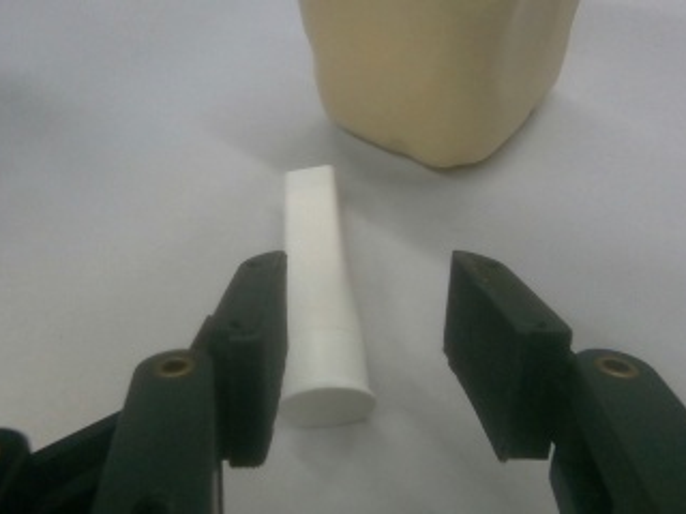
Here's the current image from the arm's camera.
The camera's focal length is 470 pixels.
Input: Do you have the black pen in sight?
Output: No
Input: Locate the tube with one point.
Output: (322, 311)
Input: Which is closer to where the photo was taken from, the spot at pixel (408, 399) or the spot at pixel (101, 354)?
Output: The spot at pixel (408, 399)
